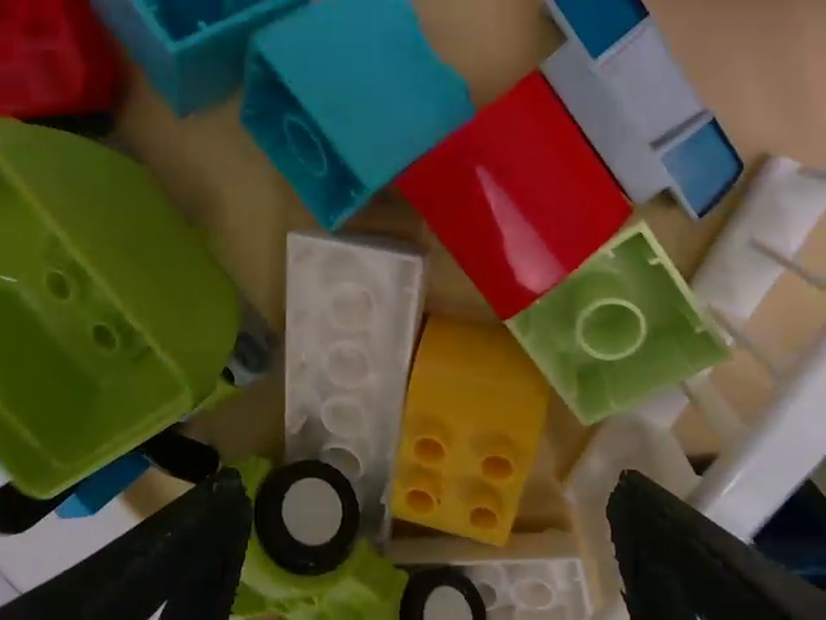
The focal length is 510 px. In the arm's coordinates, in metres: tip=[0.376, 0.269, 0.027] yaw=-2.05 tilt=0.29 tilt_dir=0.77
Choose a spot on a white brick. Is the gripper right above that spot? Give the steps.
White brick: at (349, 349)
Going straight down, the gripper lands at: (457, 423)
Gap right in the picture ≈ -0.028 m
Gap up in the picture ≈ 0.013 m
Picture right, in the arm's axes = (cos(yaw), sin(yaw)) = (cos(-2.05), sin(-2.05)) = (-0.461, -0.887)
Picture up, in the arm's axes = (-sin(yaw), cos(yaw)) = (0.887, -0.461)
Move = gap right × picture right + gap up × picture up = -0.028 × (-0.461, -0.887) + 0.013 × (0.887, -0.461) = (0.024, 0.019) m
New position = tip + move = (0.376, 0.269) + (0.024, 0.019) = (0.400, 0.288) m
Distance to move = √(0.024² + 0.019²) = 0.031 m
Lined up (within 0.02 m)? 0.031 ≥ 0.02, so no
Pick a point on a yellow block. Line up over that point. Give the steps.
Yellow block: at (473, 426)
Going straight down, the gripper lands at: (457, 423)
Gap right in the picture ≈ 0.004 m
Gap up in the picture ≈ 0.000 m
Picture right, in the arm's axes = (cos(yaw), sin(yaw)) = (cos(-2.05), sin(-2.05)) = (-0.461, -0.887)
Picture up, in the arm's axes = (-sin(yaw), cos(yaw)) = (0.887, -0.461)
Move = gap right × picture right + gap up × picture up = 0.004 × (-0.461, -0.887) + 0.000 × (0.887, -0.461) = (-0.002, -0.004) m
New position = tip + move = (0.376, 0.269) + (-0.002, -0.004) = (0.374, 0.265) m
Distance to move = √((-0.002)² + (-0.004)²) = 0.004 m
Lined up to begin with (within 0.02 m)? 0.004 < 0.02, so yes
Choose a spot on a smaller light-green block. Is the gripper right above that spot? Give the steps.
Smaller light-green block: at (620, 322)
Going straight down, the gripper lands at: (457, 423)
Gap right in the picture ≈ 0.033 m
Gap up in the picture ≈ 0.028 m
Picture right, in the arm's axes = (cos(yaw), sin(yaw)) = (cos(-2.05), sin(-2.05)) = (-0.461, -0.887)
Picture up, in the arm's axes = (-sin(yaw), cos(yaw)) = (0.887, -0.461)
Move = gap right × picture right + gap up × picture up = 0.033 × (-0.461, -0.887) + 0.028 × (0.887, -0.461) = (0.010, -0.042) m
New position = tip + move = (0.376, 0.269) + (0.010, -0.042) = (0.386, 0.227) m
Distance to move = √(0.010² + (-0.042)²) = 0.043 m
Lined up (within 0.02 m)? 0.043 ≥ 0.02, so no
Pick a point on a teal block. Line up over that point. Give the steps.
Teal block: at (354, 102)
Going straight down, the gripper lands at: (457, 423)
Gap right in the picture ≈ -0.017 m
Gap up in the picture ≈ 0.069 m
Picture right, in the arm's axes = (cos(yaw), sin(yaw)) = (cos(-2.05), sin(-2.05)) = (-0.461, -0.887)
Picture up, in the arm's axes = (-sin(yaw), cos(yaw)) = (0.887, -0.461)
Move = gap right × picture right + gap up × picture up = -0.017 × (-0.461, -0.887) + 0.069 × (0.887, -0.461) = (0.069, -0.017) m
New position = tip + move = (0.376, 0.269) + (0.069, -0.017) = (0.445, 0.252) m
Distance to move = √(0.069² + (-0.017)²) = 0.071 m
Lined up to begin with (within 0.02 m)? 0.071 ≥ 0.02, so no
